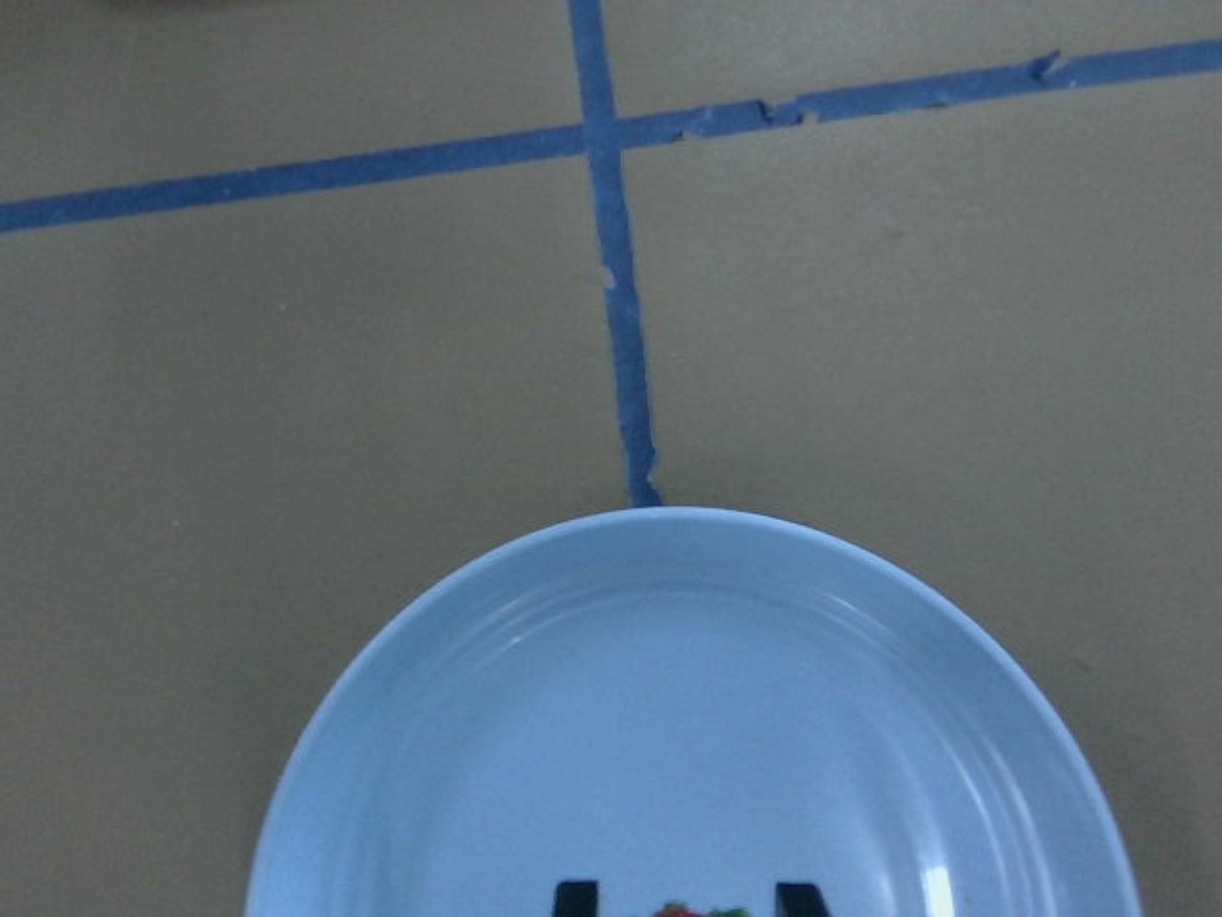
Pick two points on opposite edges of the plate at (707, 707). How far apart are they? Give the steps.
Physical span ≈ 16.8 cm
Edges: (317, 712), (1053, 712)
Apparent span = 1053 - 317 = 736 px
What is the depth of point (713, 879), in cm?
22.2
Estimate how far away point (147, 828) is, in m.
0.235
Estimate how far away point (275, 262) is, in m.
0.260
